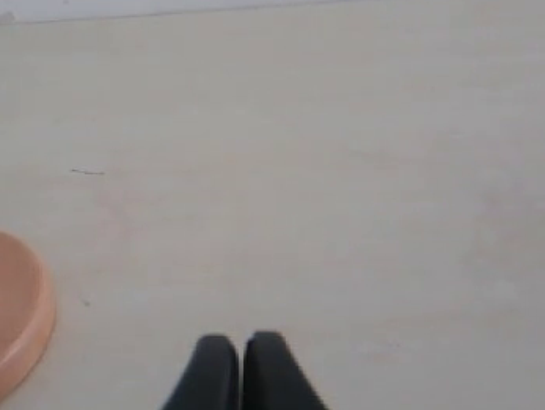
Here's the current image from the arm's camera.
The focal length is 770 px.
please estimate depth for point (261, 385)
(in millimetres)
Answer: 99 mm
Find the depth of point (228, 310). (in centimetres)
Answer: 37.0 cm
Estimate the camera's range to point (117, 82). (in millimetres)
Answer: 566 mm
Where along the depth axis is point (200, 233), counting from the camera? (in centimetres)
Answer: 41.8 cm
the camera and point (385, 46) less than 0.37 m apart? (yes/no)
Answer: no
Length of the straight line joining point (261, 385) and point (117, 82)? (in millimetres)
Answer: 494 mm
